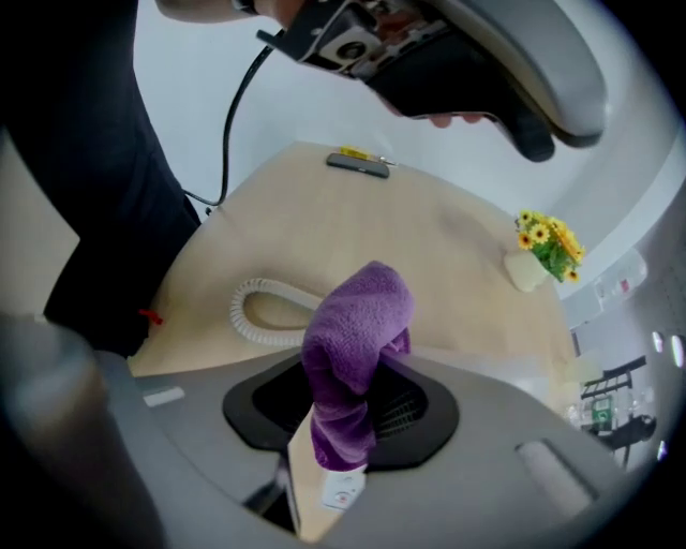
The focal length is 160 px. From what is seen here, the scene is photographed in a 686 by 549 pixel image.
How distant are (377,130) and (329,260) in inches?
19.56

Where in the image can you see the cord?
(238, 310)

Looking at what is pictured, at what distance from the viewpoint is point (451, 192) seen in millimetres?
439

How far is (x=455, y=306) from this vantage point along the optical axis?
21.0cm

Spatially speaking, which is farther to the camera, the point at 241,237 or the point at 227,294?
the point at 241,237

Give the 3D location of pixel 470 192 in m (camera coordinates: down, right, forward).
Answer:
(-0.301, 0.485, 0.495)

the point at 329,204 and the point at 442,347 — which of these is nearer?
the point at 442,347

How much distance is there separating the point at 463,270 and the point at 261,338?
1.060 feet

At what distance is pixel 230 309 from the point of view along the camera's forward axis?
0.157 meters

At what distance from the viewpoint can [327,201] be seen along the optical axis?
29.1 centimetres

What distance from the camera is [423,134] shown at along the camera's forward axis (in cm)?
39.8

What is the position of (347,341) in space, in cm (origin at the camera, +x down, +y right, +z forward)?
(3.7, 0.2, 8.0)

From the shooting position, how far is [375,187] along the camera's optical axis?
350 mm

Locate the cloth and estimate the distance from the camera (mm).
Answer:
(354, 354), 79 mm

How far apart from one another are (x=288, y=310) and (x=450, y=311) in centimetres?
21.5

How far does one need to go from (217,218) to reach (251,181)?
12.5cm

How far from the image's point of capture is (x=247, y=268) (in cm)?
19.0

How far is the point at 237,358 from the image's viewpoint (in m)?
0.134

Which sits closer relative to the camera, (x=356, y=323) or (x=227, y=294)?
(x=356, y=323)
